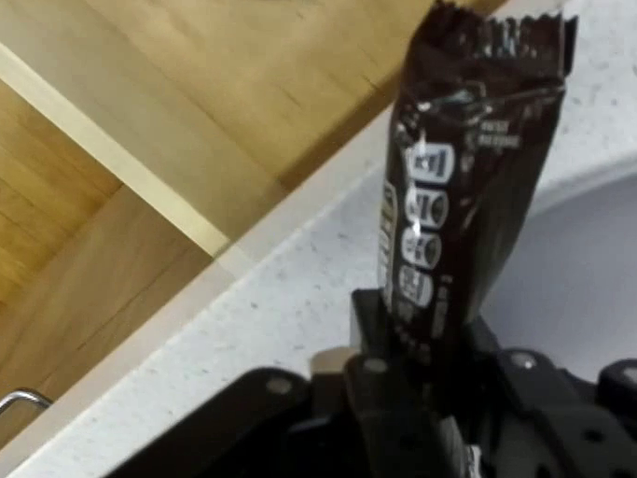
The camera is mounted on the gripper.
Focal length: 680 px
Prompt: What's the z-distance of pixel (235,8) from the camera? Reply in plain English.
Response: Pixel (235,8) lies at roughly 34.5 centimeters from the camera.

Prompt: Which lies at the greater depth: pixel (615,335) or the brown bar seen at (477,167)? Reply in plain English.
Response: As for pixel (615,335) and the brown bar seen at (477,167), the farther away is pixel (615,335).

Prompt: Compute the depth of pixel (325,193) in camera coordinates. Reply in plain English.
Response: Looking through the camera, pixel (325,193) is about 22.9 centimeters away.

Prompt: Depth reading at pixel (471,452)? Reply in plain English.
Response: The estimated depth of pixel (471,452) from the camera is 13.8 centimeters.

Prompt: From the camera's viewpoint, is pixel (252,392) closer in than pixel (363,10)? Answer yes or no.
Response: yes

